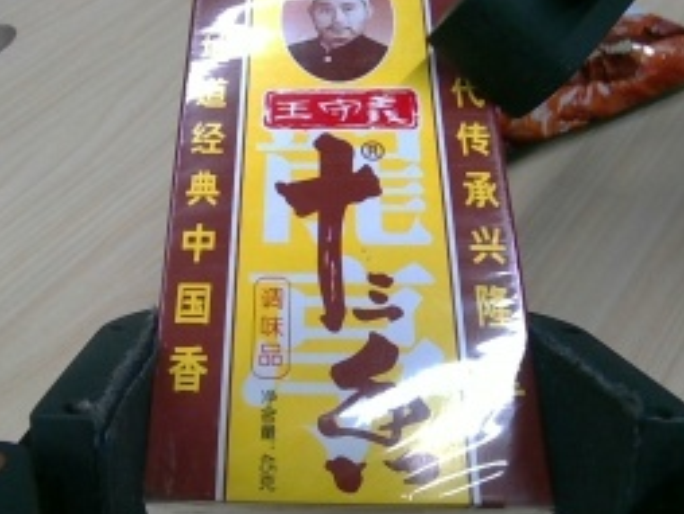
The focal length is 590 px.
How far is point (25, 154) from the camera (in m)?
0.301
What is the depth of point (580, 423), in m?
0.078
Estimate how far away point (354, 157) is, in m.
0.100
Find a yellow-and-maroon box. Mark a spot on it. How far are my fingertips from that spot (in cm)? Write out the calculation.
Where the fingertips would meet: pixel (335, 354), depth ≈ 11.4 cm
Yellow-and-maroon box: pixel (346, 388), depth ≈ 8.6 cm
Ahead = object depth - fingertip depth = 8.6 - 11.4 = -2.8 cm
Right of the fingertips ≈ -0.1 cm
Down from the fingertips ≈ 0.3 cm
Distance = √(ahead² + right² + down²) = √((-2.8)² + (-0.1)² + 0.3²) = 2.8 cm
